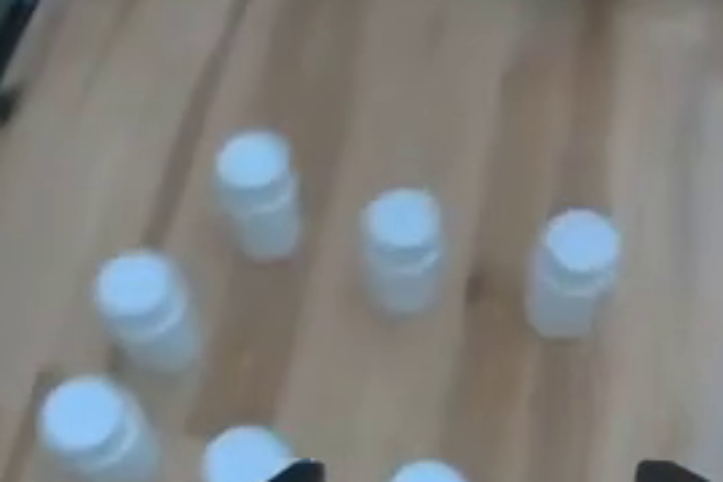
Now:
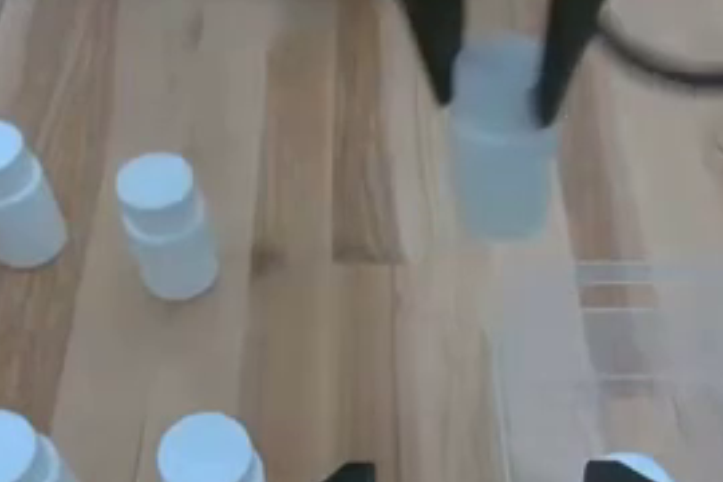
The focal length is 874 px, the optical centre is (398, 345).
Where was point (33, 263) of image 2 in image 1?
[270, 259]
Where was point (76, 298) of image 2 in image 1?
[305, 300]
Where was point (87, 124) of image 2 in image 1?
[326, 122]
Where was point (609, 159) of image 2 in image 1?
out of view
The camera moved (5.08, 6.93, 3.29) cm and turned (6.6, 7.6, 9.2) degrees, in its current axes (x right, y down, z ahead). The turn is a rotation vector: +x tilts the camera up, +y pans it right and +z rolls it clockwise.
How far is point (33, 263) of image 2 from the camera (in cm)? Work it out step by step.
Match in image 1: (270, 259)
Lens distortion: small
With the camera's turn undone = (270, 259) rotated by (-6.6, -7.6, -9.2) degrees = (145, 390)
Disparity in y = 390 - 263 = 127 px
Pixels from centre = 390 - 345 = 45 px
Depth = (focal length · move down - pixels from centre · move ahead) / disparity = (874 · 6.93 - 45 · 3.29) / 127 = (6056.82 - 148.05) / 127 = 5908.77 / 127 = 46.5 cm
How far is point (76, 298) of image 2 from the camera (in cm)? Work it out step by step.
Match in image 1: (305, 300)
Lens distortion: small
With the camera's turn undone = (305, 300) rotated by (-6.6, -7.6, -9.2) degrees = (187, 426)
Disparity in y = 426 - 298 = 128 px
Pixels from centre = 426 - 345 = 81 px
Depth = (focal length · move down - pixels from centre · move ahead) / disparity = (874 · 6.93 - 81 · 3.29) / 128 = (6056.82 - 266.49) / 128 = 5790.33 / 128 = 45.2 cm
